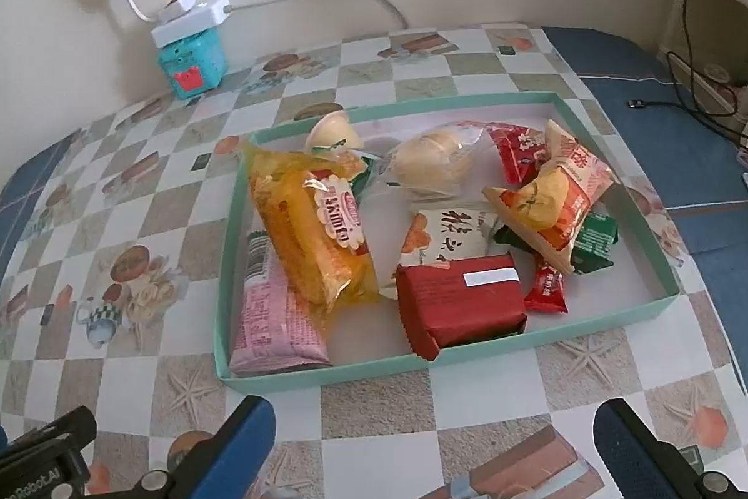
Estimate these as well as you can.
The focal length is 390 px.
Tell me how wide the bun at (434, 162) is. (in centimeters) My estimate is 5.2 centimeters.
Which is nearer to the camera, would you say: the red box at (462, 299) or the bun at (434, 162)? That's the red box.
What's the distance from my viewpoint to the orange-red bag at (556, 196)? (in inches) 8.1 inches, roughly.
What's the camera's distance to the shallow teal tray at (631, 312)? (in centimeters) Close to 21.7 centimeters.
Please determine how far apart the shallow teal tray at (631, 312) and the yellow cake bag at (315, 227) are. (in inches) About 7.5 inches.
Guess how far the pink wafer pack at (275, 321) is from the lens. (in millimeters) It's 204 millimeters away.
